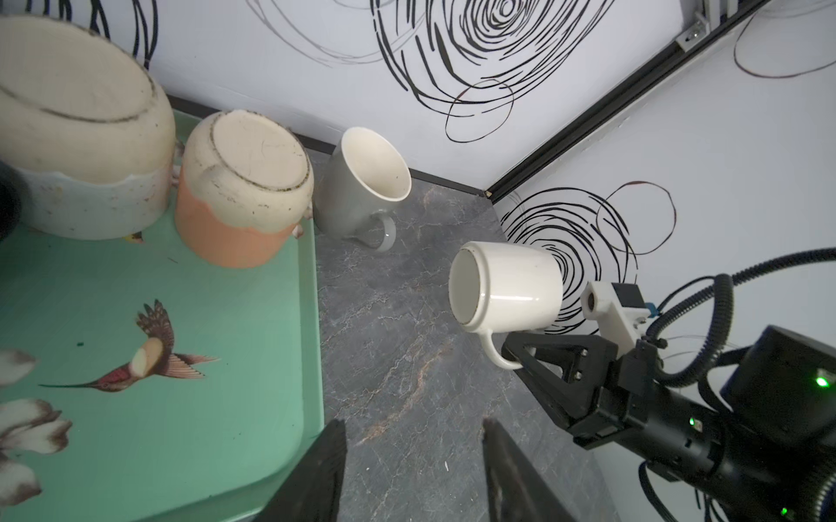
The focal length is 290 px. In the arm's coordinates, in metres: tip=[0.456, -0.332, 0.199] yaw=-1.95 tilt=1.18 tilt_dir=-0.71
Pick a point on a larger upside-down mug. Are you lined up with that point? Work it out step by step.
Larger upside-down mug: pixel (76, 135)
Where the gripper would land, going straight down: (259, 457)
Gap right in the image ≈ -0.146 m
Gap up in the image ≈ 0.124 m
Image right, in the arm's axes = (cos(yaw), sin(yaw)) = (cos(-1.95), sin(-1.95)) = (-0.370, -0.929)
Image up, in the arm's axes = (-sin(yaw), cos(yaw)) = (0.929, -0.370)
Move = gap right × image right + gap up × image up = -0.146 × (-0.370, -0.929) + 0.124 × (0.929, -0.370) = (0.169, 0.090) m
New position = tip + move = (0.456, -0.332) + (0.169, 0.090) = (0.625, -0.242) m
Length of the move = √(0.169² + 0.090²) = 0.191 m
Lined up (within 0.02 m)? 0.191 ≥ 0.02, so no
